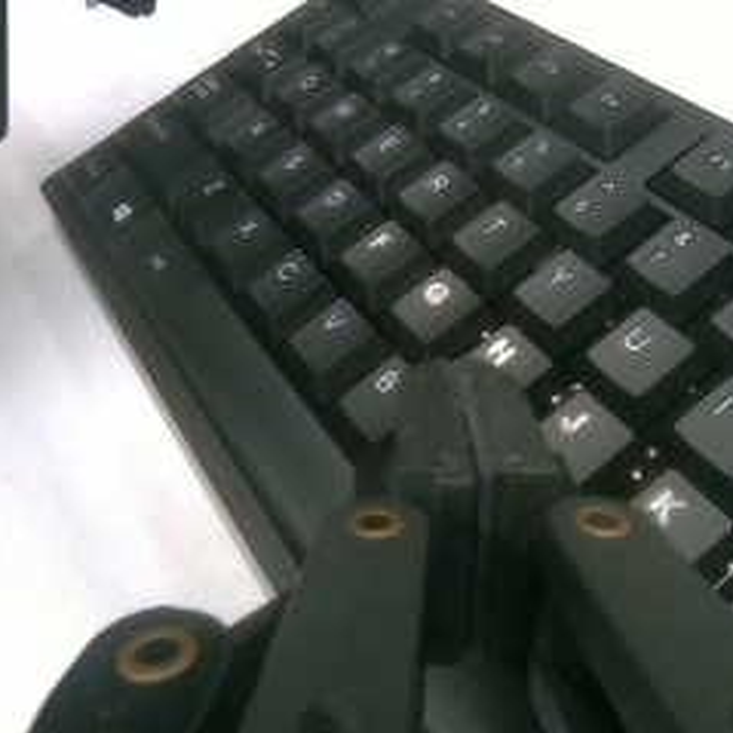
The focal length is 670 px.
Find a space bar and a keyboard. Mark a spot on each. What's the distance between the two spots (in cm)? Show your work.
Space bar: at (295, 467), depth ≈ 12.1 cm
Keyboard: at (418, 191), depth ≈ 14.5 cm
Difference in the image plane ≈ 6.1 cm
Depth difference = 14.5 − 12.1 = 2.4 cm
Distance = √(difference in the image plane² + depth difference²) = √(6.1² + 2.4²) = 6.6 cm
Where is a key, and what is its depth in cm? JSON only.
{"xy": [719, 179], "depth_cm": 12.6}
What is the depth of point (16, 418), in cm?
16.5
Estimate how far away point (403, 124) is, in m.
0.16
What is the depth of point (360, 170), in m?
0.15
